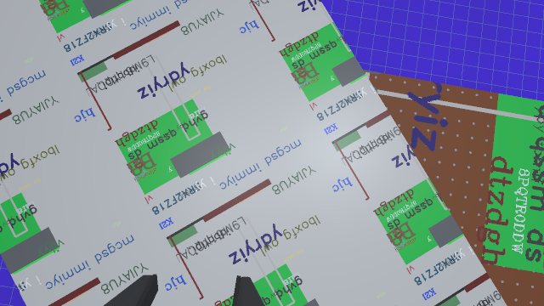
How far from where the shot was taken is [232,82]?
181mm

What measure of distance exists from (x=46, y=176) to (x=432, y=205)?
0.662ft

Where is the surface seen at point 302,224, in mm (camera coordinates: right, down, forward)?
(16, 37, 175)

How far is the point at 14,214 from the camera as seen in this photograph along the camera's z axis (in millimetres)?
171

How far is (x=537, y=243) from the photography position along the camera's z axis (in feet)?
0.585

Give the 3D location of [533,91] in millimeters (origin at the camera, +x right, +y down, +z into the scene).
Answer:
(147, -35, 189)

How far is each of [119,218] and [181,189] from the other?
0.034 meters

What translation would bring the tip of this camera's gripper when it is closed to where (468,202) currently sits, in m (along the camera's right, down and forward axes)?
(0.127, -0.012, 0.080)

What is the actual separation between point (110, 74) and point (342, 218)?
0.145 meters

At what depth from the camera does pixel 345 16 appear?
190 mm

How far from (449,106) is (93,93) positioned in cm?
19.2

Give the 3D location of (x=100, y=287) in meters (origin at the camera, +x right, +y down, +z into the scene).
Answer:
(-0.086, 0.068, 0.169)

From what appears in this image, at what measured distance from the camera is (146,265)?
171 mm

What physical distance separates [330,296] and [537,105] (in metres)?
0.154

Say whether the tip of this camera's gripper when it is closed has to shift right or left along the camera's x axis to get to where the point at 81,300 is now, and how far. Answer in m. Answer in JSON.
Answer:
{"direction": "left", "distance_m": 0.073}

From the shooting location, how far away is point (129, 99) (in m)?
0.179

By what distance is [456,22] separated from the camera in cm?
19.1

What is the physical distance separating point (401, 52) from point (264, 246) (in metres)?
0.130

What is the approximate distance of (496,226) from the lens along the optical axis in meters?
0.178

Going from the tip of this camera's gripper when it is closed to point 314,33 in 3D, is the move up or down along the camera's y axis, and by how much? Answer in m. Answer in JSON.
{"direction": "up", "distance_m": 0.104}

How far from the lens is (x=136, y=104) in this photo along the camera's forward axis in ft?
0.585

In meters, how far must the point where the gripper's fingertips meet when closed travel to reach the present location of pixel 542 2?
0.237

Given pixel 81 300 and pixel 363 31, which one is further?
pixel 363 31
